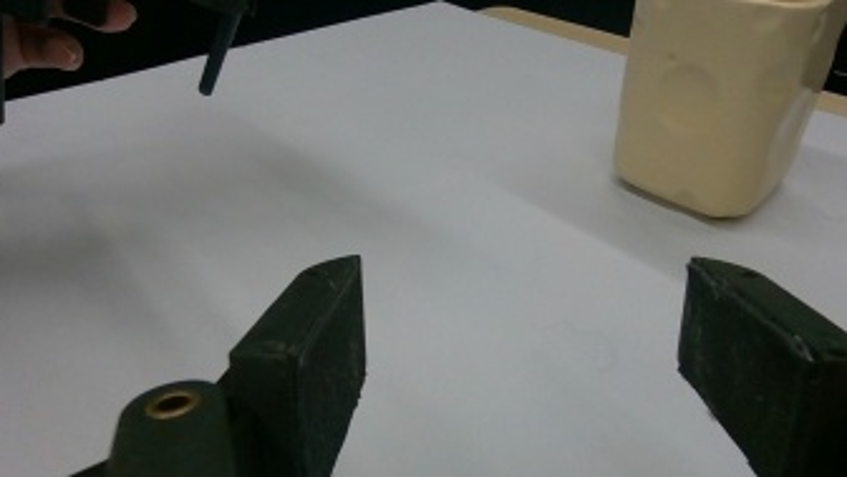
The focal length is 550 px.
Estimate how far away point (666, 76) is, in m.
0.26
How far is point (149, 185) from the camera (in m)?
0.33
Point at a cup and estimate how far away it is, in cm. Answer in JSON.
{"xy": [737, 16], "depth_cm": 22.5}
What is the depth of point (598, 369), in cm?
21.3
